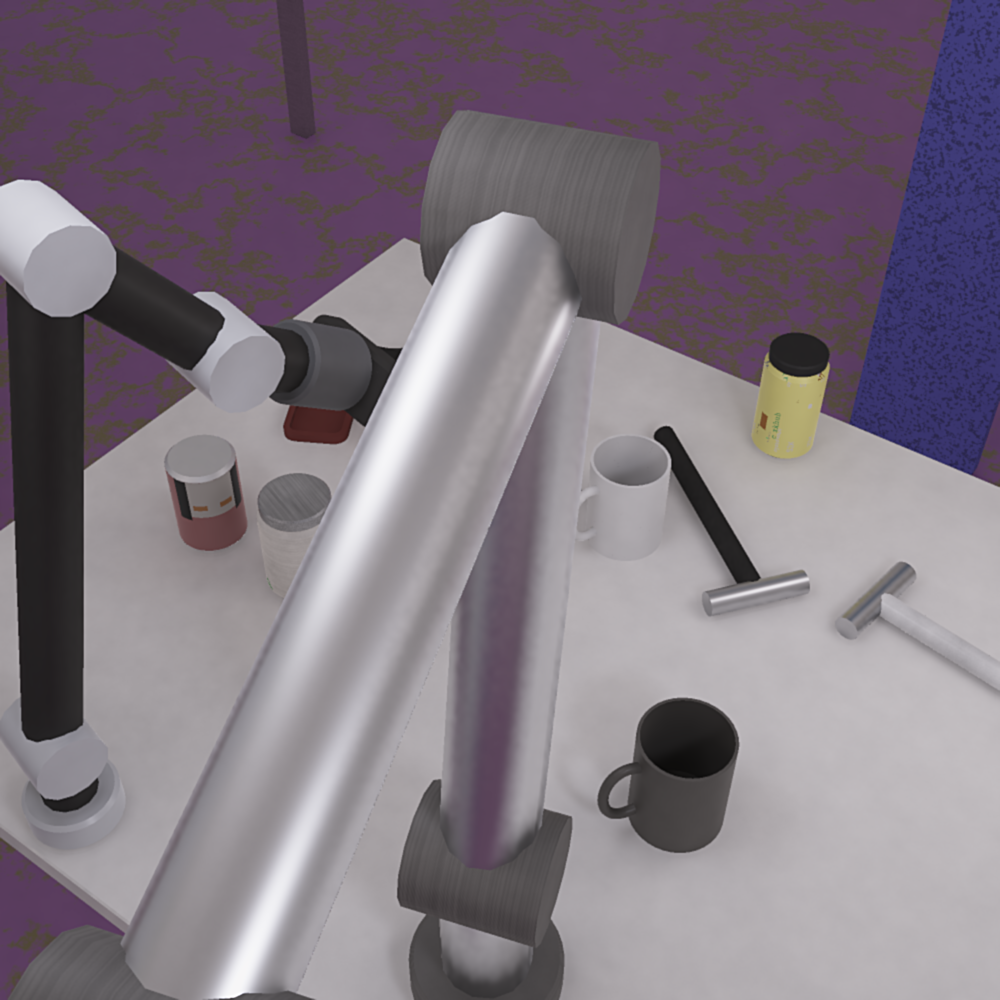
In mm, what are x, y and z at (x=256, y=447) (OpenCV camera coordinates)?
(-285, -61, 1604)

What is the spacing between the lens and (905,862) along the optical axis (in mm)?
1215

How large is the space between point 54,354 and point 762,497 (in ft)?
2.844

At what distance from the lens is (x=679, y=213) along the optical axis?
3.656m

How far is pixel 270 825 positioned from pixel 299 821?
12 millimetres

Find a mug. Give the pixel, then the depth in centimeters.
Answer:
(684, 753), 125.8 centimeters

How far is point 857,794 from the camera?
1266mm

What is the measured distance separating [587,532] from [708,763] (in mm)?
313

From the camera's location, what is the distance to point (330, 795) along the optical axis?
56.4 centimetres

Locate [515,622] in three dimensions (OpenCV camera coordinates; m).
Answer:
(0.010, 0.075, 0.841)

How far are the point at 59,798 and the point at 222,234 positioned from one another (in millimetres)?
2606

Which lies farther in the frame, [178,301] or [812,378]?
[812,378]

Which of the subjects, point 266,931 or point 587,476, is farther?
point 587,476

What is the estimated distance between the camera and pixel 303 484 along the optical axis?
1388 millimetres

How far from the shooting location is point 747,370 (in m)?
3.178

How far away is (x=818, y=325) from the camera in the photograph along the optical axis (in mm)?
3304

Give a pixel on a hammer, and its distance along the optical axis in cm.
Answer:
[914,624], 138.6 cm

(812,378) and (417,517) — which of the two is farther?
(812,378)

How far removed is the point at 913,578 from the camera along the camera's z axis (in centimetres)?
143.7
